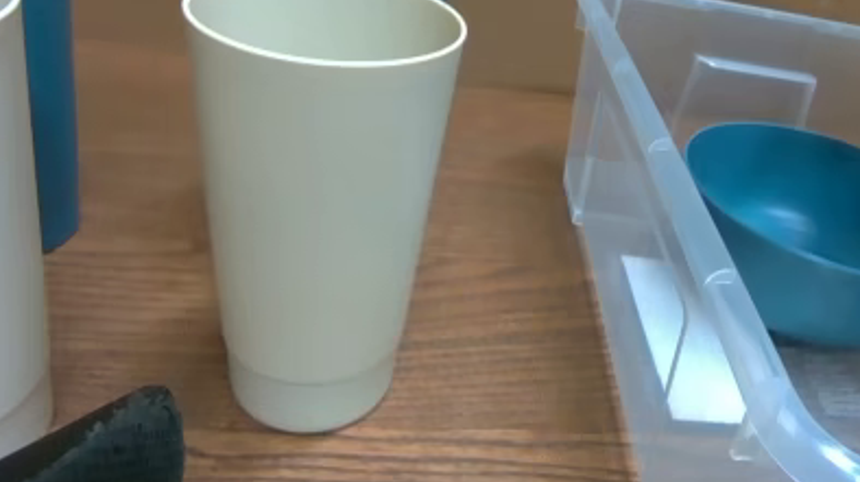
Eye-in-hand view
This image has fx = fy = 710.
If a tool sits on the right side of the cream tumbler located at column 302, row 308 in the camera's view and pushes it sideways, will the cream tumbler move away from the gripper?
yes

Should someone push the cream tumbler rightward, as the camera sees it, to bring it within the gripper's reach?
yes

